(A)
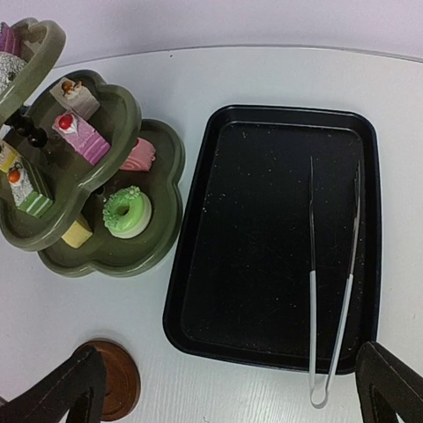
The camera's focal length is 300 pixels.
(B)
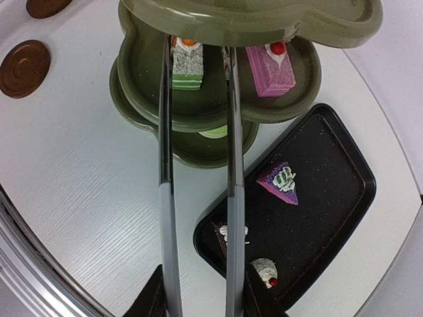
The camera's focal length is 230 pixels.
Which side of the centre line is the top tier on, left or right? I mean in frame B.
right
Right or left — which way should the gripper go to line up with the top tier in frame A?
left
